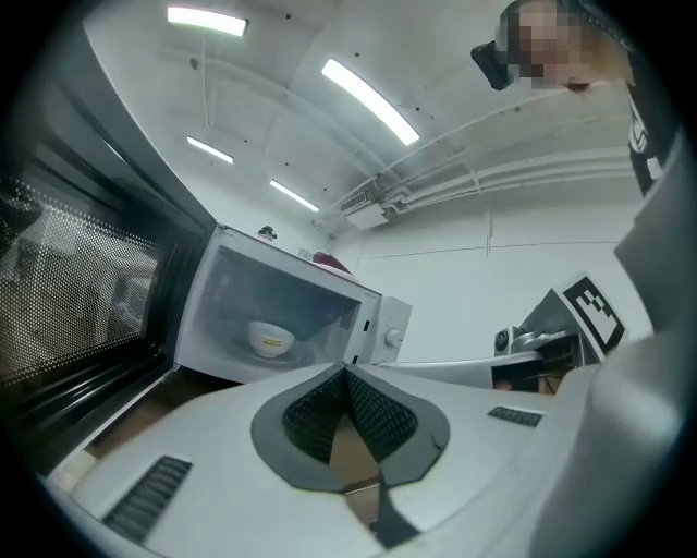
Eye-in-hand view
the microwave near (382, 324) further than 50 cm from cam no
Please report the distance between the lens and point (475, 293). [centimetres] 159.3
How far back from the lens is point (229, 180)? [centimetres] 321.4
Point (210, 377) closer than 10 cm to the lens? no
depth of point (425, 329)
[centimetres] 190.4
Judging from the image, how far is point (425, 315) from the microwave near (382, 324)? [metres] 1.909
